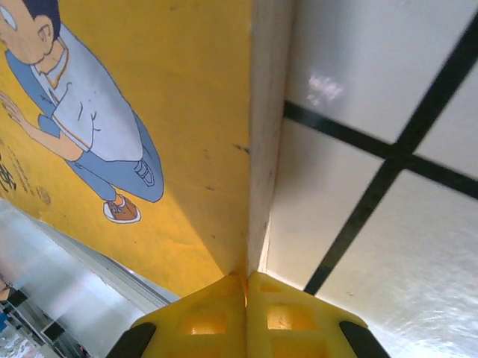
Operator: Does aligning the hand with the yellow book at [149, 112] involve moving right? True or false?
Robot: false
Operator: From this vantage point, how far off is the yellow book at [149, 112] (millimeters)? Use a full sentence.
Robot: The scene depth at the yellow book at [149, 112] is 68 mm.
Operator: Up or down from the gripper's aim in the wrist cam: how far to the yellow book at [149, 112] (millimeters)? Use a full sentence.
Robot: In the wrist camera image, the vertical offset of the yellow book at [149, 112] from the gripper's pointing line is 56 mm up.
